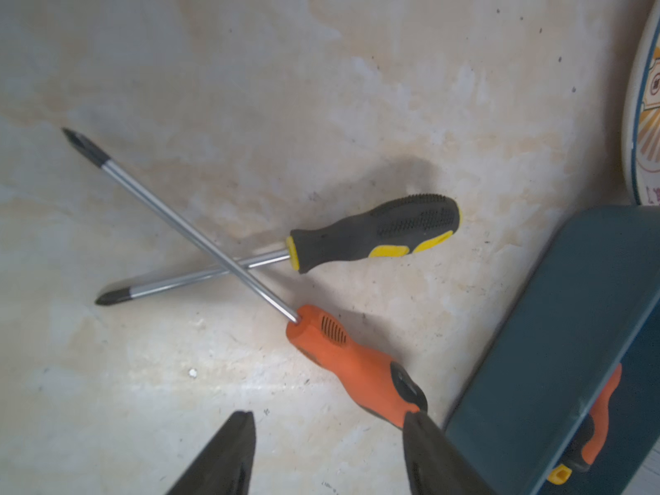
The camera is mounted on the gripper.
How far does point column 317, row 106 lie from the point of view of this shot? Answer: 11.6 cm
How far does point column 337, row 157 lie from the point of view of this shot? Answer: 12.6 cm
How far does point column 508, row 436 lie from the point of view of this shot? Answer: 17.2 cm
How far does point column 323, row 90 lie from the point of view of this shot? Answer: 11.6 cm
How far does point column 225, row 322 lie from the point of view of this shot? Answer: 12.2 cm
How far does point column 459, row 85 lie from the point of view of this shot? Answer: 14.3 cm
